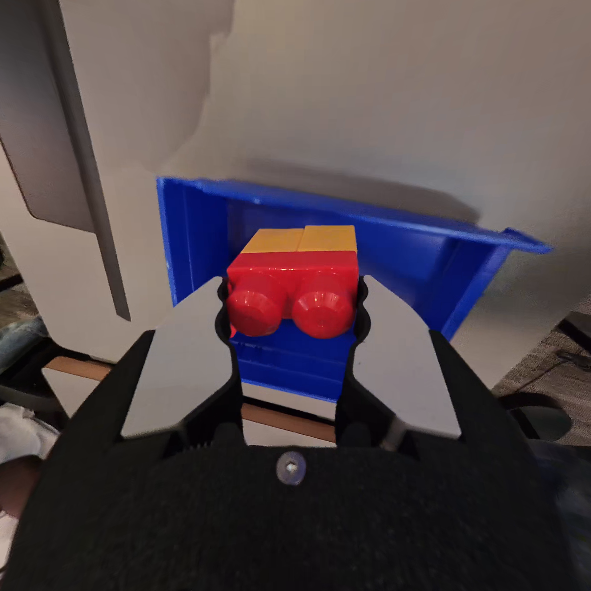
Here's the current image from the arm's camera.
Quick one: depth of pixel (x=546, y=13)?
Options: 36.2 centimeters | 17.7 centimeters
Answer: 17.7 centimeters
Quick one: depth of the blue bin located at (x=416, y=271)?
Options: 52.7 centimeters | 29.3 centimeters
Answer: 29.3 centimeters
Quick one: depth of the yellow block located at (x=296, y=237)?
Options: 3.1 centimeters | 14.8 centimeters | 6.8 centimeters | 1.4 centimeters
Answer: 14.8 centimeters
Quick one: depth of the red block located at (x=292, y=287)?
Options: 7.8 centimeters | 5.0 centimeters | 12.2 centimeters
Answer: 12.2 centimeters
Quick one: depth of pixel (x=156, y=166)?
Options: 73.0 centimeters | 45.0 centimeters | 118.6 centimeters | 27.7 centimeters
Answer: 27.7 centimeters
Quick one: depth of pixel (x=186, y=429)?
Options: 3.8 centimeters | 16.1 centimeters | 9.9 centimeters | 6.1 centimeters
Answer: 6.1 centimeters
